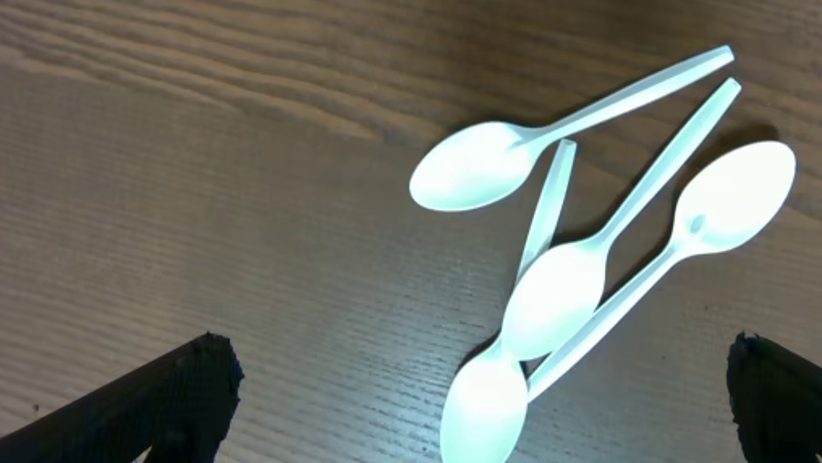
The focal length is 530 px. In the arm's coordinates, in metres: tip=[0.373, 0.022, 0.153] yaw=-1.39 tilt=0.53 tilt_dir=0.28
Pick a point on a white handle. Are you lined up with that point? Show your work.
White handle: pixel (675, 78)
Going straight down, the gripper lands at: (490, 274)
Offset right in the image ~ 0.089 m
Offset up in the image ~ 0.096 m
Image right, in the arm's axes = (cos(yaw), sin(yaw)) = (cos(-1.39), sin(-1.39)) = (0.180, -0.984)
Image up, in the arm's axes = (-sin(yaw), cos(yaw)) = (0.984, 0.180)
Move = offset right * image right + offset up * image up = 0.089 * (0.180, -0.984) + 0.096 * (0.984, 0.180) = (0.110, -0.070) m
Target = tip + move = (0.373, 0.022) + (0.110, -0.070) = (0.483, -0.048) m
Length of the move = sqrt(0.110**2 + (-0.070)**2) = 0.130 m
Lined up (within 0.02 m)? 0.130 >= 0.02, so no
